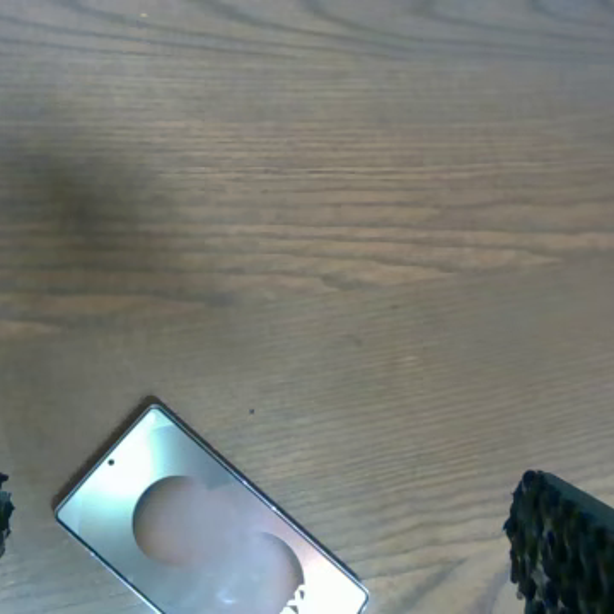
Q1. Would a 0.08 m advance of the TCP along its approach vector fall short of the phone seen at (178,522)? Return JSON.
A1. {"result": true}

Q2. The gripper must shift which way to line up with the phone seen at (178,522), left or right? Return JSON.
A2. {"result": "left"}

